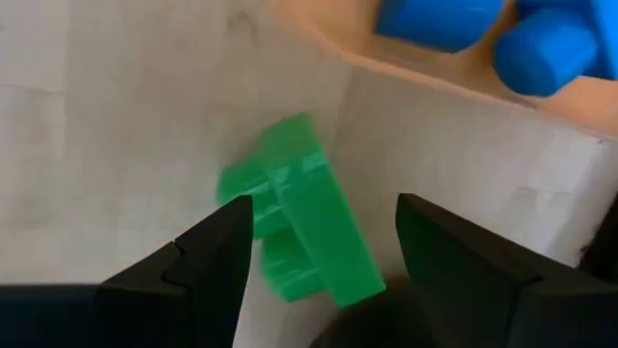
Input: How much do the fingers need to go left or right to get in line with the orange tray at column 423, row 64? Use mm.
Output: 42 millimetres to the right
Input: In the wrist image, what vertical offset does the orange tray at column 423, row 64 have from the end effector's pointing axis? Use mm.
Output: 35 millimetres up
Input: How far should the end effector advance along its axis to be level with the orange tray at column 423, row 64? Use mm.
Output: 50 millimetres
